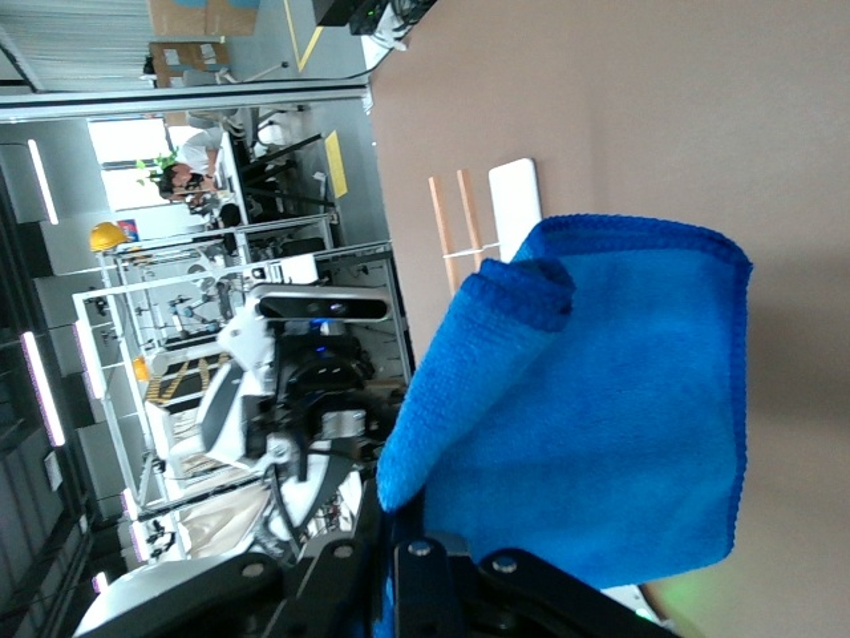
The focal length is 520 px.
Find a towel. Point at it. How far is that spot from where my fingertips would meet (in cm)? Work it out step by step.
Where the fingertips would meet: at (394, 508), depth ~ 16.4 cm
Towel: at (598, 400), depth ~ 14.7 cm
Forward = object depth - fingertip depth = 14.7 - 16.4 = -1.7 cm
Right of the fingertips ~ 5.9 cm
Down from the fingertips ~ -3.7 cm
Distance = sqrt(forward**2 + right**2 + down**2) = sqrt((-1.7)**2 + 5.9**2 + (-3.7)**2) = 7.2 cm
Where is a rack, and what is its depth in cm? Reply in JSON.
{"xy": [511, 214], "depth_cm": 81.8}
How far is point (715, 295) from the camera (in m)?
0.146
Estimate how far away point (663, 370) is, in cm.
14.8
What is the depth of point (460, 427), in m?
0.141
